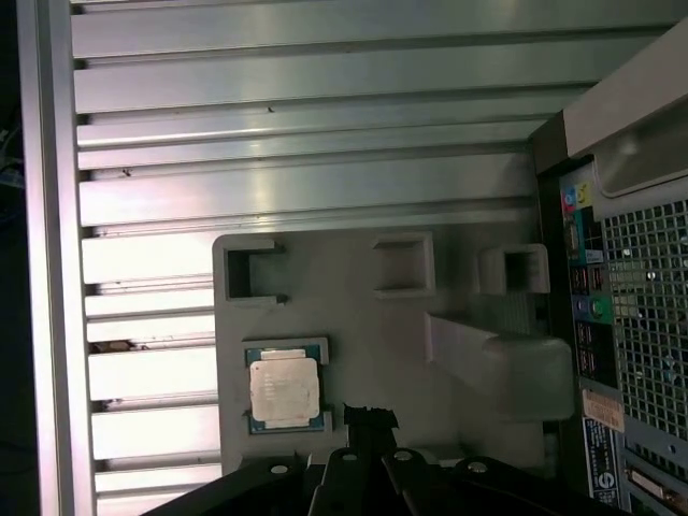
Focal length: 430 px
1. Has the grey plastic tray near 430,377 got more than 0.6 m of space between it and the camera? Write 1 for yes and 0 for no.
0
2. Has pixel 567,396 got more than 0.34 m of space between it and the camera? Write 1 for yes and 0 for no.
0
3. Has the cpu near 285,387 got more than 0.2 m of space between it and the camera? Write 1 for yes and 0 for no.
1
